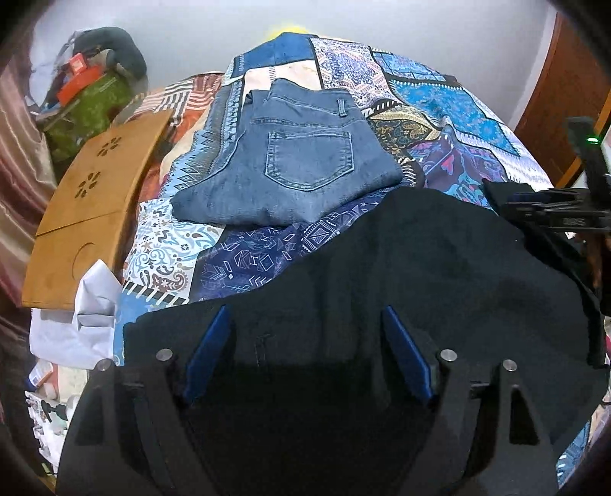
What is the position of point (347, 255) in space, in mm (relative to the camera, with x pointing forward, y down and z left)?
(137, 5, -24)

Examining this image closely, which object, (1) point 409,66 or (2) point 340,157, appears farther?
(1) point 409,66

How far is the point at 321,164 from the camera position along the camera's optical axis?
269mm

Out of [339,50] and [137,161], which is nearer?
[137,161]

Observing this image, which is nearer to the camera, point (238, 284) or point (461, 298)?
point (461, 298)

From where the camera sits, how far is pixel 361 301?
11.5 centimetres

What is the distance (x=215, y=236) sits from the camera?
212mm

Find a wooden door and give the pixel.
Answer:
[565,95]

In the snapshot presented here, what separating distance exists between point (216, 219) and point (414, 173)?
194 millimetres

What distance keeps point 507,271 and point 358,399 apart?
0.412 ft

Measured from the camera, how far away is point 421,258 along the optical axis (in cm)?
12.7

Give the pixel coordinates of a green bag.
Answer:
[96,103]

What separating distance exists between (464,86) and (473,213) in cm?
190.8

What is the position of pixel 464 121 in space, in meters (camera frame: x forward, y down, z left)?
(0.338, -0.249, -0.313)

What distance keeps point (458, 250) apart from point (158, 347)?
20.1 centimetres

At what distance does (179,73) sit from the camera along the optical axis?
3.097ft

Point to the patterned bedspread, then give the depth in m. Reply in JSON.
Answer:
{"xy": [244, 263], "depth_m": 0.191}

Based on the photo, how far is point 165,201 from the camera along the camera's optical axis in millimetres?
225

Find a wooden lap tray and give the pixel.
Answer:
(92, 205)

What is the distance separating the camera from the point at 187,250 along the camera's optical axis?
7.62 inches

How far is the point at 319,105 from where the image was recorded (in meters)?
0.348
